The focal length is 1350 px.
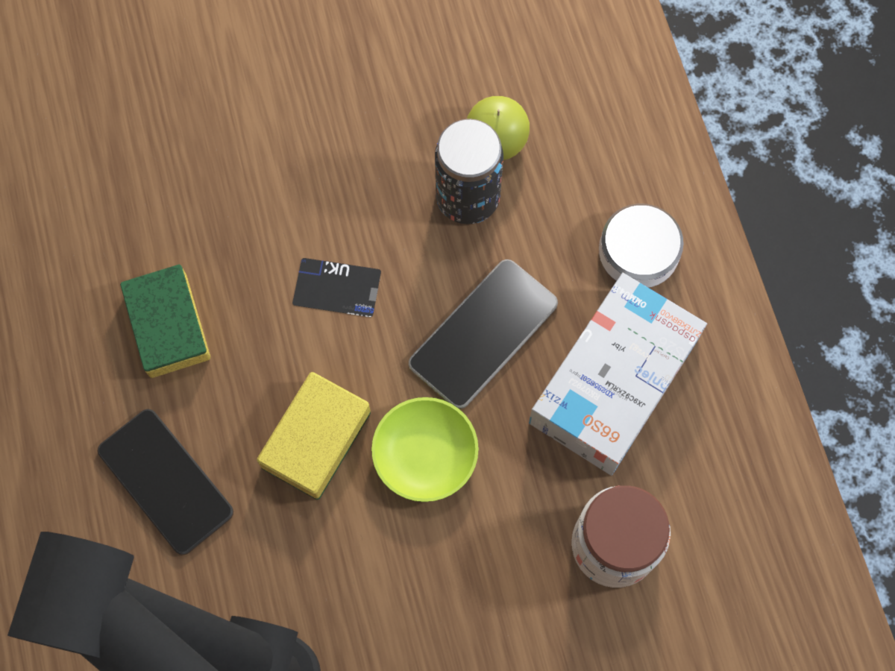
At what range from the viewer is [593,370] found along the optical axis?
4.381 feet

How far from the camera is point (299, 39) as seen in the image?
1.514 meters

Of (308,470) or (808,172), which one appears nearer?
(308,470)

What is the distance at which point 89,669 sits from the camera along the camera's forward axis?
130.5cm

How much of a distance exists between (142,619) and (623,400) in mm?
636

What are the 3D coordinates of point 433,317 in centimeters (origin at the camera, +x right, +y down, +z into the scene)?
(-1.4, -1.8, 141.3)

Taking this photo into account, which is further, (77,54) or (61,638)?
(77,54)

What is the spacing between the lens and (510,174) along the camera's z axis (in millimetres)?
1462

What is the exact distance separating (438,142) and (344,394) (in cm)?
26.7

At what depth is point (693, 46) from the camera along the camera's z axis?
2.366 meters

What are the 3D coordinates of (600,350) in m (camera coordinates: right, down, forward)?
(0.152, 0.014, 1.342)

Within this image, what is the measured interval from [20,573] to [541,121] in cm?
71.8

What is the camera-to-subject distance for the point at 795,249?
2250 millimetres

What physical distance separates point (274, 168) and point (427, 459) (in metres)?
0.363

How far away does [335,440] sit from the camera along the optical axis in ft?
4.385

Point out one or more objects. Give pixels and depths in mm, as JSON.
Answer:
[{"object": "sponge", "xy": [314, 435], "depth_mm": 1338}]

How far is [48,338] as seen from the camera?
55.41 inches

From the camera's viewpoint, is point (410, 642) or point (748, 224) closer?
point (410, 642)
